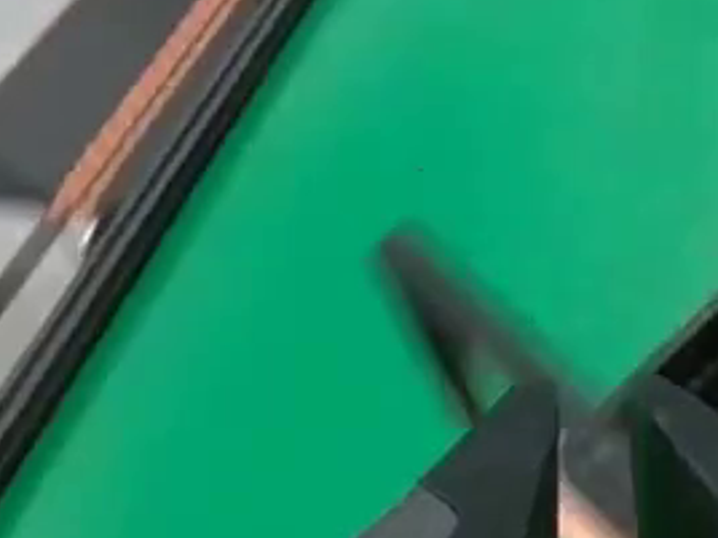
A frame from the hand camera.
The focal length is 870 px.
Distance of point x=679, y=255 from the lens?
Around 0.378m.
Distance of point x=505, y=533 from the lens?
Around 0.066m.
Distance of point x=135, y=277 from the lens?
Around 0.489m.
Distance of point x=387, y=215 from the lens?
Around 0.457m.
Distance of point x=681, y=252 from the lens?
Around 0.379m.
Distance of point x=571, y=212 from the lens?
Around 0.416m.
